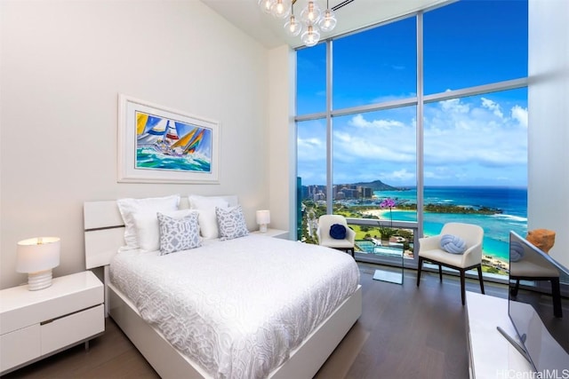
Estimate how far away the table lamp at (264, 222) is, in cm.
375.6
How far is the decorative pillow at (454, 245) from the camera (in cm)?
271.3
